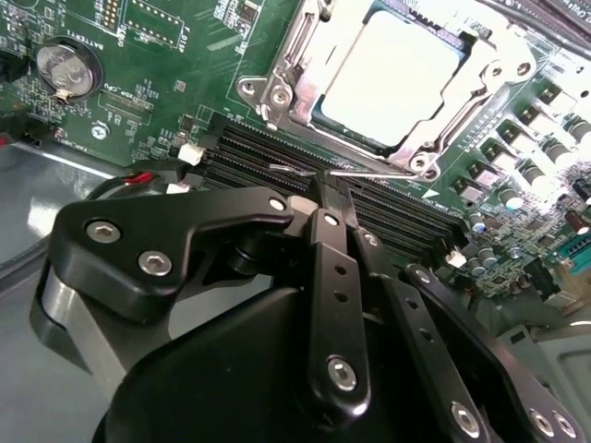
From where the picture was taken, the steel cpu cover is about 134 millimeters away.
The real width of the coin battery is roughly 23 millimeters.
